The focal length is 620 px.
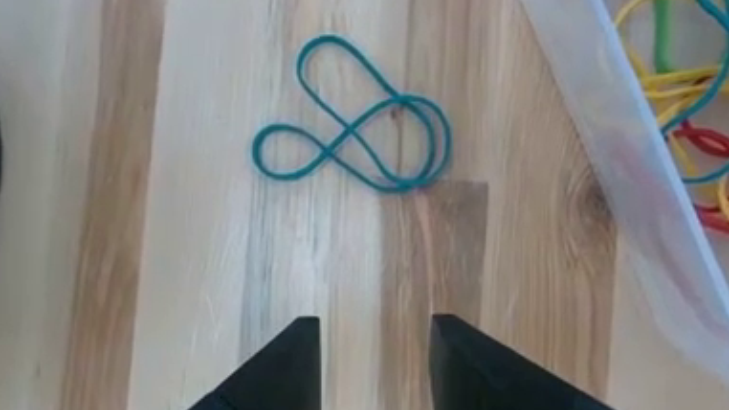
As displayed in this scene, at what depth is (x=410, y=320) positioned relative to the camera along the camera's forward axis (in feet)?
0.729

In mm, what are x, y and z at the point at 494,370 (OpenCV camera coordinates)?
(17, 22, 82)

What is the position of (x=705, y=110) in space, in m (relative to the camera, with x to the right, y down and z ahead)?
(0.112, -0.031, 0.214)

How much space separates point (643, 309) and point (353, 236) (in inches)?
4.02

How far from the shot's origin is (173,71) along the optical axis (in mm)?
246

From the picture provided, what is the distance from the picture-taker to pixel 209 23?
24.6cm

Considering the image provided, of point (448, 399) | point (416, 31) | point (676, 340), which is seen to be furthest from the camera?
point (416, 31)

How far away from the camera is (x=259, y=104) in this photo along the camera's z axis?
23.9 centimetres

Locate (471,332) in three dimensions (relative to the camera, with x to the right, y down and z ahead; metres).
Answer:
(0.017, 0.020, 0.097)

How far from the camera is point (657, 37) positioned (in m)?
0.221

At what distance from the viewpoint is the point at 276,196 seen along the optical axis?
0.234 metres

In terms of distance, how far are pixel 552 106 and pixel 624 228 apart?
4.9 centimetres

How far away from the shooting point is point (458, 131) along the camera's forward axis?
0.228m

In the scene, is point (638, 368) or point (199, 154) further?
point (199, 154)

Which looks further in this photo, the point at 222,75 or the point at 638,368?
the point at 222,75

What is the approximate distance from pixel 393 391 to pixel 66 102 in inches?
6.92

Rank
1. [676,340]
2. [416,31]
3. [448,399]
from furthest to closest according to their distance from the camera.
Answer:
1. [416,31]
2. [676,340]
3. [448,399]

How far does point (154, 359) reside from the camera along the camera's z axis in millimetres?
233

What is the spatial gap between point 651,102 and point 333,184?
0.366 feet

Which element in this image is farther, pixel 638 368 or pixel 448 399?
pixel 638 368

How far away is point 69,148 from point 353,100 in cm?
11.8

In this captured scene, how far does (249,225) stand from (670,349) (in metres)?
0.153

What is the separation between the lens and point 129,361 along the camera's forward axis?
0.234 meters
